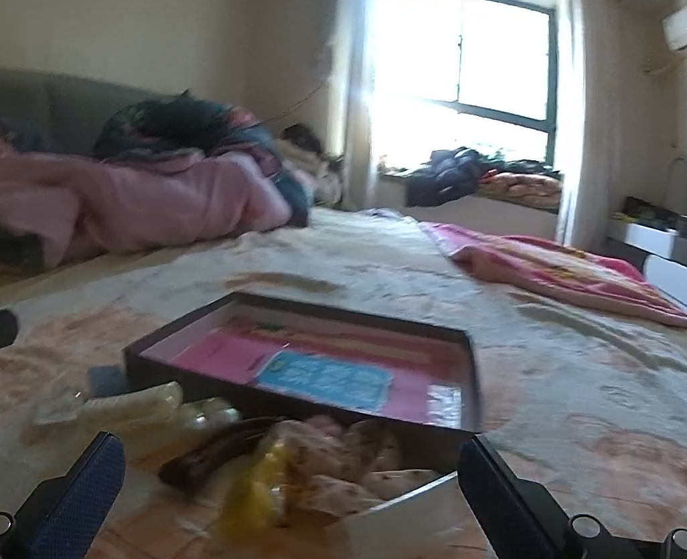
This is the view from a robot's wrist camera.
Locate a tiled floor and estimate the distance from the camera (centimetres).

Not in this picture.

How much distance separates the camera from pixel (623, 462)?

28.8 centimetres.

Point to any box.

(295, 404)

